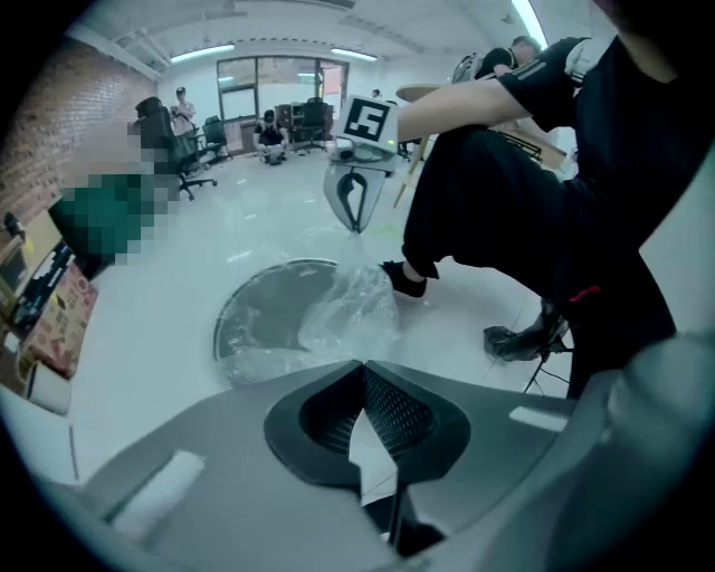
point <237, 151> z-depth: 2.83 m.
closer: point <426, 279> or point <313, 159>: Point <426, 279>.
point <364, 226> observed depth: 0.25 m.
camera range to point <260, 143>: 1.90 m.
